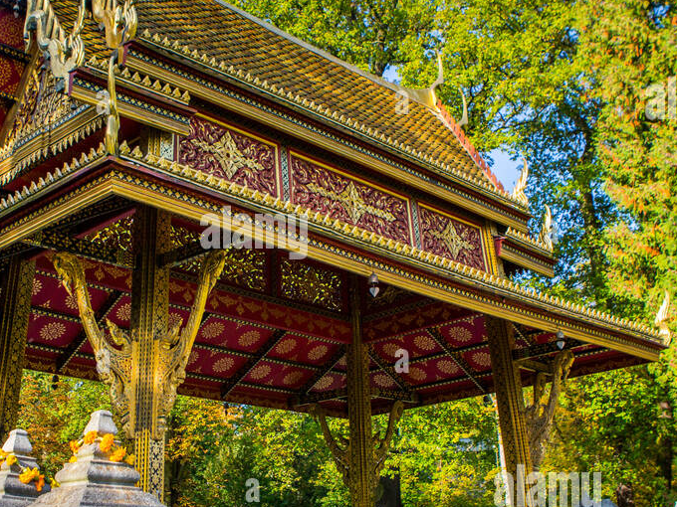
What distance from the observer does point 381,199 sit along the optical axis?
11927 mm

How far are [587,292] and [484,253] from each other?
409 inches

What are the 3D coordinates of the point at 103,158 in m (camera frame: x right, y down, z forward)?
(-1.87, -0.76, 6.48)

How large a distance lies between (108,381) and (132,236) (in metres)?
1.57

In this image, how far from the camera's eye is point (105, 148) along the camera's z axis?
6517 millimetres

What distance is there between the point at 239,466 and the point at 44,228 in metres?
24.3

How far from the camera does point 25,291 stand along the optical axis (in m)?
9.08

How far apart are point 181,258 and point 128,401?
146 centimetres

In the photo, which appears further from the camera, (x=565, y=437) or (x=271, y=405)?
(x=565, y=437)

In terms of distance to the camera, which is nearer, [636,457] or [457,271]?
[457,271]

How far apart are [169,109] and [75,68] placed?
4.40 feet

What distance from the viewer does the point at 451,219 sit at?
13240mm

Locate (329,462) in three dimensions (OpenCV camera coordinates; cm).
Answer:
(-30, 619, 2442)

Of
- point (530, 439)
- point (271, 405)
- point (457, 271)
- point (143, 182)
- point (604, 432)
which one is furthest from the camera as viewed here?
point (604, 432)

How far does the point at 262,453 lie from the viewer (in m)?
27.5

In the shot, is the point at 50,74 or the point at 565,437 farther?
the point at 565,437

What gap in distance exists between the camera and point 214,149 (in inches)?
379

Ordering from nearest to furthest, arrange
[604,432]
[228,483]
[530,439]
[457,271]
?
[457,271], [530,439], [604,432], [228,483]

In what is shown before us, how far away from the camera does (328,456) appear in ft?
84.0

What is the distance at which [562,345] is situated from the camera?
40.3 feet

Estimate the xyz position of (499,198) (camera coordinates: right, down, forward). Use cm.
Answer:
(258, -89, 1383)

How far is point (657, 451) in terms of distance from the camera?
22.4m

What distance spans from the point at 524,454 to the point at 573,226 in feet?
44.4
